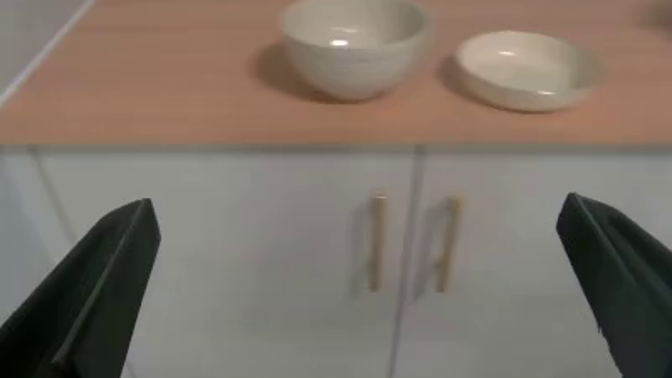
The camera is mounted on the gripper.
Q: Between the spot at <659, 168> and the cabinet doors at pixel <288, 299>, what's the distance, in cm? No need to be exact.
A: 42 cm
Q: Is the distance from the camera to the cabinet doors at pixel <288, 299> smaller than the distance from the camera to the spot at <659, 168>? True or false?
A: False
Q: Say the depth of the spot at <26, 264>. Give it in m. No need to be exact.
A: 0.56 m
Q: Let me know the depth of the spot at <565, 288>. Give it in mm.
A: 650 mm
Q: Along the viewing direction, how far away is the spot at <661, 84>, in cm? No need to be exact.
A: 58 cm
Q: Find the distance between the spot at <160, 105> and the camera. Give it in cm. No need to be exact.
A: 52 cm
